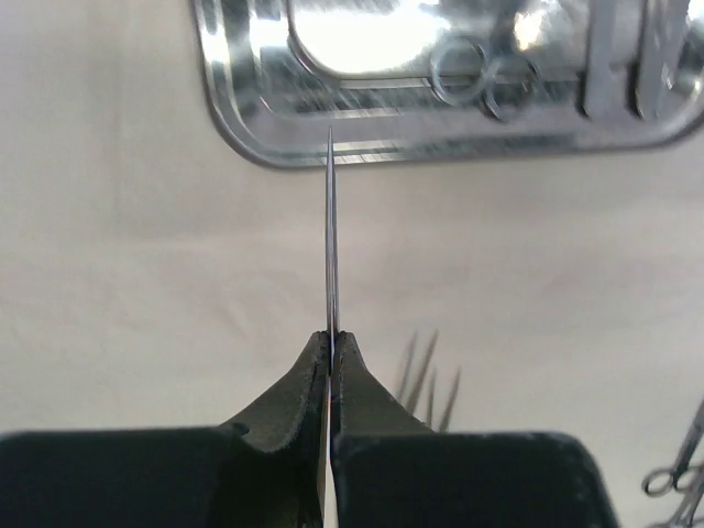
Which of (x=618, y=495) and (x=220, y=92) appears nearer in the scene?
(x=220, y=92)

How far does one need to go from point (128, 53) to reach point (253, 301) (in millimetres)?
126

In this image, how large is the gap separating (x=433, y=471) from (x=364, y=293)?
8.03 inches

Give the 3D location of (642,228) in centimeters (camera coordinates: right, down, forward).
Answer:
(16.1, -2.2, 24.1)

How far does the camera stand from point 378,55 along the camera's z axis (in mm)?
186

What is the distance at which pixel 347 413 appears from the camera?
80 millimetres

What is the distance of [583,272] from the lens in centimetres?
24.8

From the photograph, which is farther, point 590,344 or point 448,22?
point 590,344

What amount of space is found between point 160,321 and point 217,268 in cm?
4.4

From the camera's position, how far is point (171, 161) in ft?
0.64

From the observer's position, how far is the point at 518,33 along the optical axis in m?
0.19

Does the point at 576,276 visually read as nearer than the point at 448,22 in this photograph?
No

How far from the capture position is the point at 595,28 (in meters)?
0.19

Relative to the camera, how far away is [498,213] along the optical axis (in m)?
0.23

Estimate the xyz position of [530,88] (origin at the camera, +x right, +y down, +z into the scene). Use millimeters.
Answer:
(81, -84, 200)

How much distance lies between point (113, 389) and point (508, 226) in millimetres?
238

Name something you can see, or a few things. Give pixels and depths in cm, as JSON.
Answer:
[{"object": "slim steel instrument", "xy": [331, 231], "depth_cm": 21.8}]

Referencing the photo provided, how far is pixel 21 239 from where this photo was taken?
0.20 m
